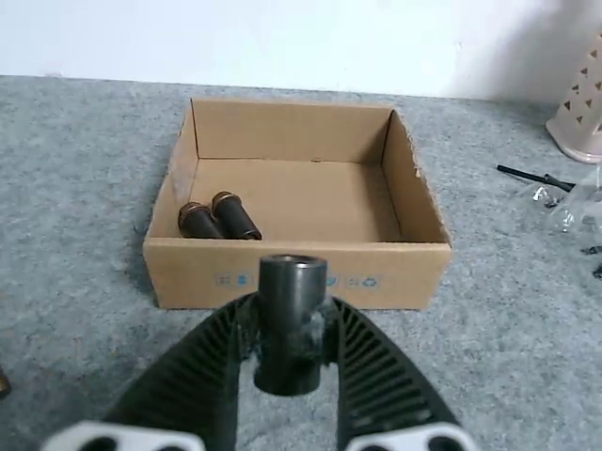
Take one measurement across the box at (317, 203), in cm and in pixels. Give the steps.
Physical span ≈ 15.3 cm
Endpoints: (155, 203), (435, 204)
Span in the image = √((435 - 155)² + (204 - 203)²) = 280 px
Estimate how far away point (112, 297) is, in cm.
23.4
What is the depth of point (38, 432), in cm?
18.0
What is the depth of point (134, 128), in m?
0.359
